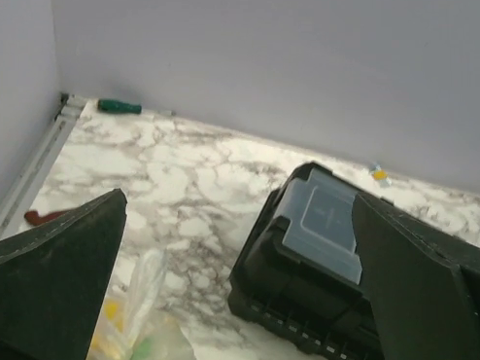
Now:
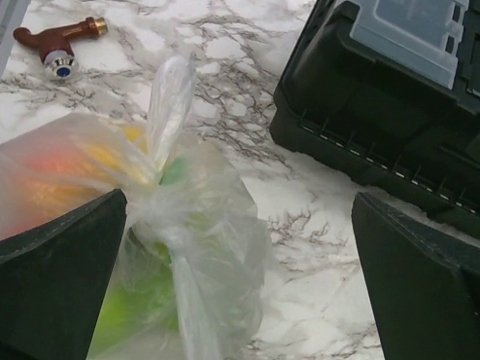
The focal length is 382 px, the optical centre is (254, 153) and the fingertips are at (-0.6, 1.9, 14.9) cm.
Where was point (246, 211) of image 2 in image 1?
out of view
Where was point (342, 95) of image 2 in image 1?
[279, 284]
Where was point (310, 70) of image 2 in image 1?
[254, 265]
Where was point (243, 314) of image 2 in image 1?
out of view
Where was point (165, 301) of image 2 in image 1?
out of view
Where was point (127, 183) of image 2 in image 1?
out of view
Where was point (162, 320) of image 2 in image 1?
out of view
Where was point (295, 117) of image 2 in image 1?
[245, 297]
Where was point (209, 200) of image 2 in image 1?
out of view
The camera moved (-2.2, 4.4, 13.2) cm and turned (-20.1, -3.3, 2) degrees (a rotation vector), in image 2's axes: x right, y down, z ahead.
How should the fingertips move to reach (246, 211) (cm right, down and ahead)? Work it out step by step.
Same point in image 1: out of view, so can't triangulate
Depth by eye ≈ 29.5 cm
Right of the camera = (x − centre x) × depth ÷ focal length = (246 − 254) × 29.5 ÷ 382 = -0.6 cm
Down from the camera = (y − centre y) × depth ÷ focal length = (211 − 153) × 29.5 ÷ 382 = 4.5 cm
Offset = (right, down, depth) − fingertips = (-0.6, 4.5, 29.5) − (-0.6, 1.9, 14.9) = (0.0, 2.6, 14.6) cm
Between the fingers? no
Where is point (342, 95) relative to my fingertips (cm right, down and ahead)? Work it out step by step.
Same point in image 1: (279, 284)
Lens distortion: small
With the camera's turn undone = (279, 284) rotated by (20.1, 3.3, -2) degrees = (302, 144)
Parallax in y = 144 − 95 = 49 px
Pixels from centre = 144 − 153 = -9 px
Depth = (focal length × move down − pixels from centre × move ahead) ÷ parallax = (382 × 4.4 − (-9) × 13.2) ÷ 49 = (1680.8 − (-118.8)) ÷ 49 = 1799.6 ÷ 49 = 36.7 cm
Right of the camera = (x − centre x) × depth ÷ focal length = (342 − 254) × 36.7 ÷ 382 = 8.5 cm
Down from the camera = (y − centre y) × depth ÷ focal length = (95 − 153) × 36.7 ÷ 382 = -5.6 cm
Offset = (right, down, depth) − fingertips = (8.5, -5.6, 36.7) − (-0.6, 1.9, 14.9) = (9.1, -7.5, 21.8) cm
Between the fingers? no
